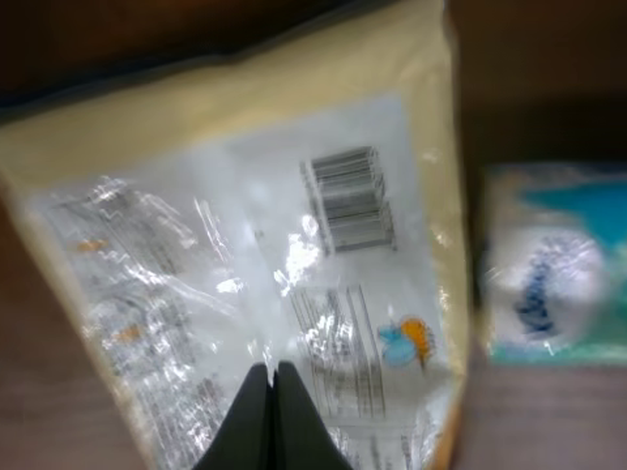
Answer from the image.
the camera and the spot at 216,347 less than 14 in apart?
yes
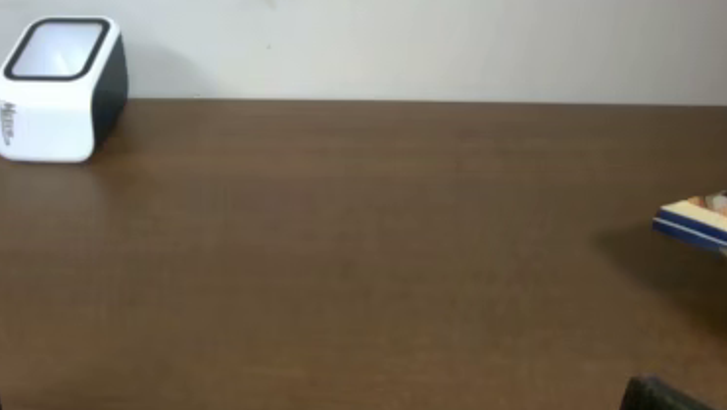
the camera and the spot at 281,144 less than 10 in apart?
no
